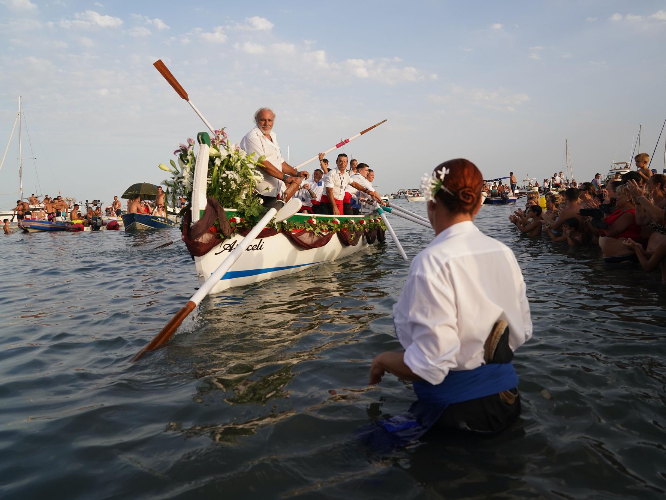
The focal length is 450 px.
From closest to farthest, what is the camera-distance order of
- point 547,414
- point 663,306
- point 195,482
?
point 195,482 < point 547,414 < point 663,306

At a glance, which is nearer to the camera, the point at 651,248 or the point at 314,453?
the point at 314,453

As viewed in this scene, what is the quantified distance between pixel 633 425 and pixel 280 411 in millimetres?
2276

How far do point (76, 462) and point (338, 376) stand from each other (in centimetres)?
193

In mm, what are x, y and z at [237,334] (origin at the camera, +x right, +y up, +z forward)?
(-1065, -940, 4996)

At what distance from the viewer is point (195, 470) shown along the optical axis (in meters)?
2.52

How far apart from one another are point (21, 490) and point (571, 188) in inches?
453

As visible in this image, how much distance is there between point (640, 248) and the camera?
7082 mm

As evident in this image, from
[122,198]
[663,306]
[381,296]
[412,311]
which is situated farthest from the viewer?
[122,198]

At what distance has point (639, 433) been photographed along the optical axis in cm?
267

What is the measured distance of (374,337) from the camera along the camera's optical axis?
4731mm

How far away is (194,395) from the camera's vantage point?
3508mm

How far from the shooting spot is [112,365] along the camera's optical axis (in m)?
4.32

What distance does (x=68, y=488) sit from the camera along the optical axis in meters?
2.44

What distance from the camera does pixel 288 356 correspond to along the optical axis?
4.28 m

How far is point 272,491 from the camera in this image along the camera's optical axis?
2.32 metres

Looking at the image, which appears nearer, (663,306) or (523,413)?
(523,413)

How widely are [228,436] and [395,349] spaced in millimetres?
2055

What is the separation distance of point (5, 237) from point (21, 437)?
86.6 feet

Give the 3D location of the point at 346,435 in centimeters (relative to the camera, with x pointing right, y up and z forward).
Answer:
(8, -117, 283)

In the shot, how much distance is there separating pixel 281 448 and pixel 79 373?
251cm

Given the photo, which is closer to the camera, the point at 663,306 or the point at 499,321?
the point at 499,321

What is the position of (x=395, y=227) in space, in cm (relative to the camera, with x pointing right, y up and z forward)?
(319, 117, 2292)
